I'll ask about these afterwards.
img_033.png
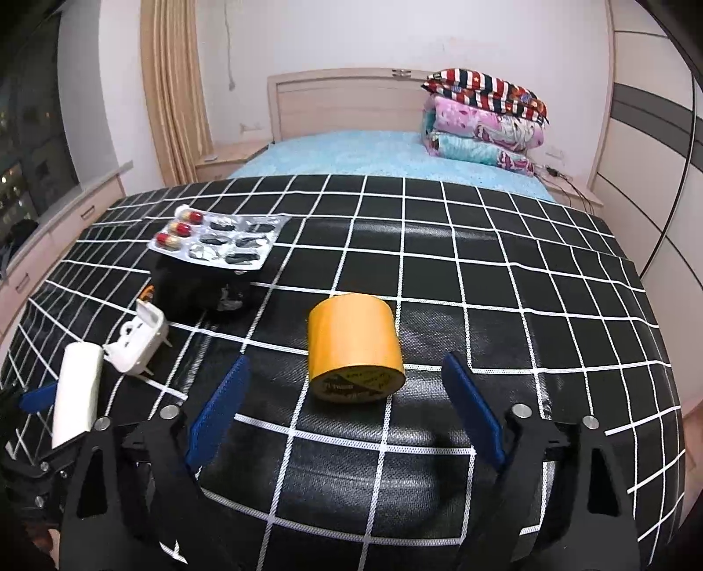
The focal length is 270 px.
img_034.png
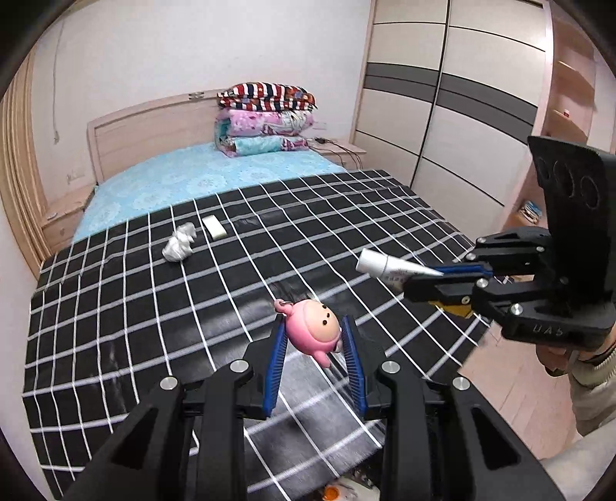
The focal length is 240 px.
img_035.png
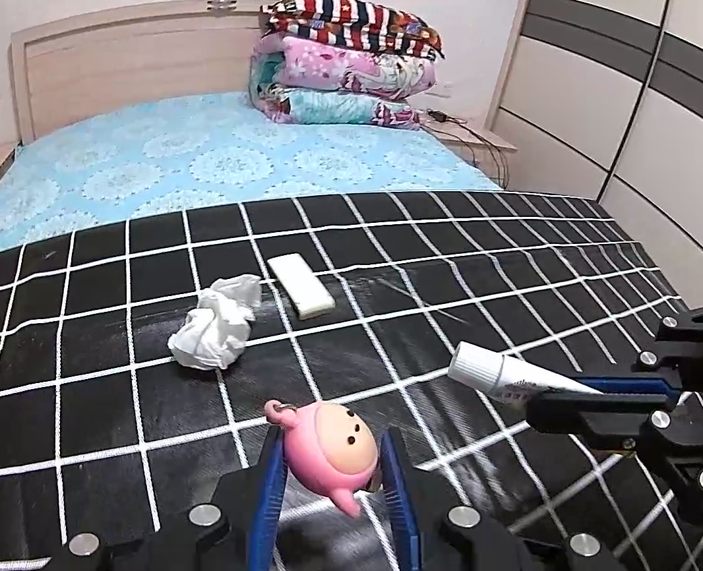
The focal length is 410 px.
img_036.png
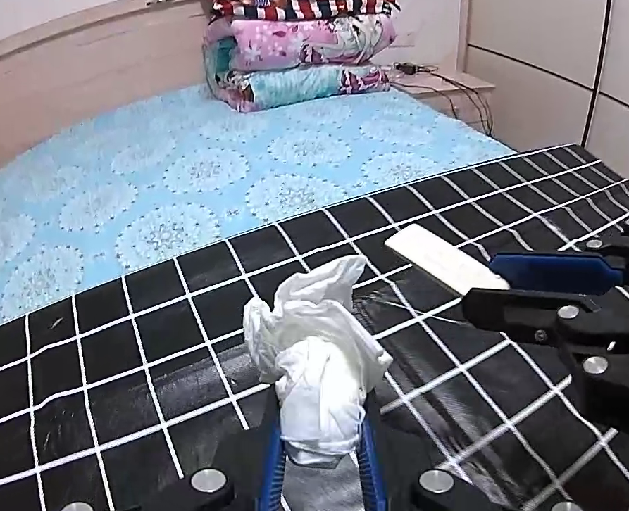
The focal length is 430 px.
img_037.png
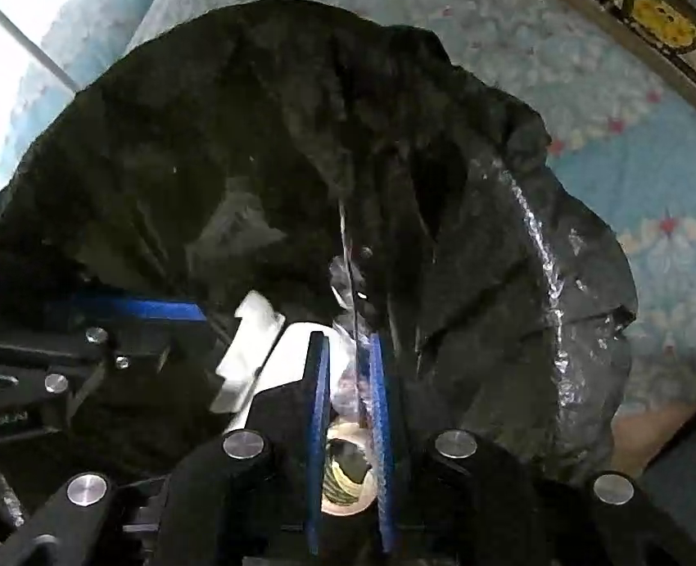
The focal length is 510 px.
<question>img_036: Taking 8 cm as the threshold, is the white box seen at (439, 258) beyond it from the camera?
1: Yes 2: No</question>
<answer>1</answer>
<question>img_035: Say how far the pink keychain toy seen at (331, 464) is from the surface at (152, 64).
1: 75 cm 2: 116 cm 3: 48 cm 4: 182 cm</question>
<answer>4</answer>
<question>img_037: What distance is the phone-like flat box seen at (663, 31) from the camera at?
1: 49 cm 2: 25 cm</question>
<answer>2</answer>
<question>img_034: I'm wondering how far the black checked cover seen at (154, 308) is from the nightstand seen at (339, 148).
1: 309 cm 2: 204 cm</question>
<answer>2</answer>
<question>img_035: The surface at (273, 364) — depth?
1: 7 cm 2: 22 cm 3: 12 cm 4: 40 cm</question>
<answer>2</answer>
